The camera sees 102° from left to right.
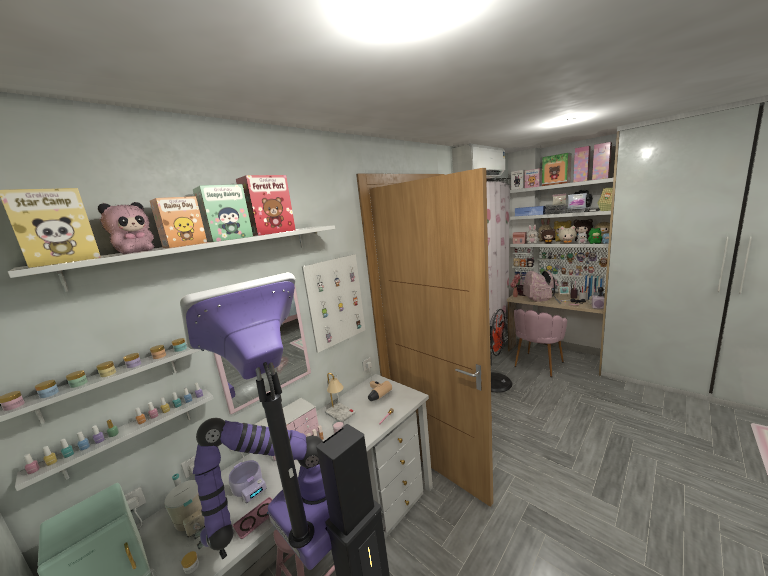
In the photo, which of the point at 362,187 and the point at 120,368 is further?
the point at 362,187

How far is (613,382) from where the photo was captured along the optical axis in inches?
127.76

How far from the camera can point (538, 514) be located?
200.0 centimetres

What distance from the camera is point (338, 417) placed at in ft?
6.248

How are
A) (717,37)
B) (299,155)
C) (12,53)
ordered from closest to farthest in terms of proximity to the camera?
(12,53) < (717,37) < (299,155)

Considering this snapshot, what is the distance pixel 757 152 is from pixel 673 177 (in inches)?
18.03

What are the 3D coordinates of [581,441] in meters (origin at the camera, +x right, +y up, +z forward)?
(1.620, -1.259, 2.537)

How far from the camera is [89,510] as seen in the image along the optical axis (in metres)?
1.110

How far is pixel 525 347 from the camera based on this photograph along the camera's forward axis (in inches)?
164.65

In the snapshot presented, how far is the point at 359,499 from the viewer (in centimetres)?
106.2

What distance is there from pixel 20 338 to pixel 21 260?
27.0 centimetres

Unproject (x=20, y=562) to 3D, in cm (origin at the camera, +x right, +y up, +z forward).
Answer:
(-127.9, -96.6, 108.8)

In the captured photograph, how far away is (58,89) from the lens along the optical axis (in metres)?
1.016

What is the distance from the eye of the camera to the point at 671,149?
2578mm

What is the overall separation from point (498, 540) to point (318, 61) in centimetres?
259.6

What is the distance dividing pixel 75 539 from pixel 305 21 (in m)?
1.723

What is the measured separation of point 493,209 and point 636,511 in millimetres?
2819

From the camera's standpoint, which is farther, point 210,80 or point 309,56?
point 210,80

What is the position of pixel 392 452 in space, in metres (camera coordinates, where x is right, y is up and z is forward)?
(0.052, -1.005, 1.890)

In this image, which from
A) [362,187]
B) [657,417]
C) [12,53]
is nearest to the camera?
[12,53]

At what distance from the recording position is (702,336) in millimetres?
2737

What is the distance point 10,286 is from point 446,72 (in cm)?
173.3

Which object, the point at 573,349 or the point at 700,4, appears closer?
the point at 700,4
